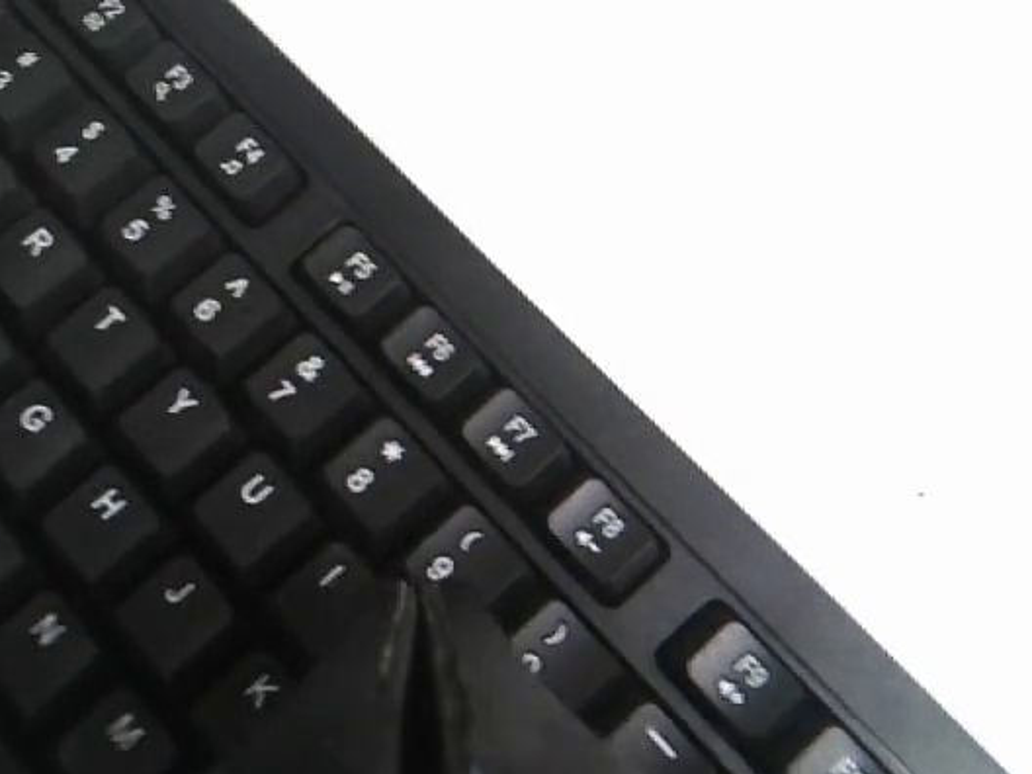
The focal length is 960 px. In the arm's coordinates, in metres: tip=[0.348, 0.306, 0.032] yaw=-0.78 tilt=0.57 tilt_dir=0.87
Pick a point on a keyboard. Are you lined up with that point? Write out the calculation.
Keyboard: at (143, 380)
Spot straight below the gripper: (419, 688)
Offset right in the image ≈ -0.046 m
Offset up in the image ≈ 0.048 m
Image right, in the arm's axes = (cos(yaw), sin(yaw)) = (cos(-0.78), sin(-0.78)) = (0.711, -0.703)
Image up, in the arm's axes = (-sin(yaw), cos(yaw)) = (0.703, 0.711)
Move = offset right * image right + offset up * image up = -0.046 * (0.711, -0.703) + 0.048 * (0.703, 0.711) = (0.001, 0.066) m
New position = tip + move = (0.348, 0.306) + (0.001, 0.066) = (0.349, 0.372) m
Distance to move = sqrt(0.001^2 + 0.066^2) = 0.066 m
Lined up (within 0.02 m)? 0.066 >= 0.02, so no
